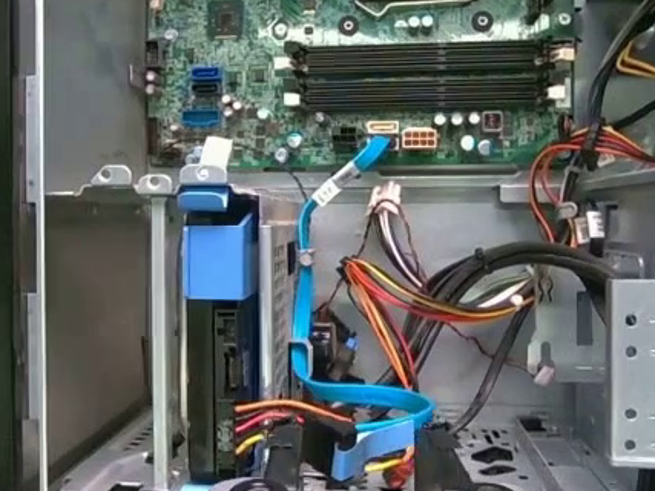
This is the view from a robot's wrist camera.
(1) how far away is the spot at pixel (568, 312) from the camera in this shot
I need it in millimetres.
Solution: Approximately 303 mm.
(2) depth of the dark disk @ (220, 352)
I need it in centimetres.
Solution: I'd say 22.3 cm.
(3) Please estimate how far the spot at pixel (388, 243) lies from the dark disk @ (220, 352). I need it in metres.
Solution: Approximately 0.141 m.
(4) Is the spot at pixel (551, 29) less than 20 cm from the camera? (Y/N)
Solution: N
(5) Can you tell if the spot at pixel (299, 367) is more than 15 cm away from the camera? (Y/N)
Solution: Y
